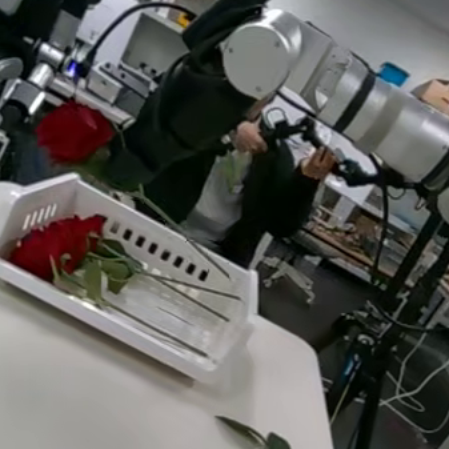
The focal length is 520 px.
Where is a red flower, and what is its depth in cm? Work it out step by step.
Pixel: (68, 244)
Edge pixels: (51, 224), (70, 272)
Size in the image = √((70 - 51)² + (272 - 224)²) = 52 px
Physical size ≈ 7.3 cm
Depth = focal length · physical size / size in the image = 520 · 7.3 / 52 = 73.0 cm
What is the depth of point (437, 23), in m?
5.421
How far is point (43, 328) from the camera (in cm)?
66.2
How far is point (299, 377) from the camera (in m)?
0.933
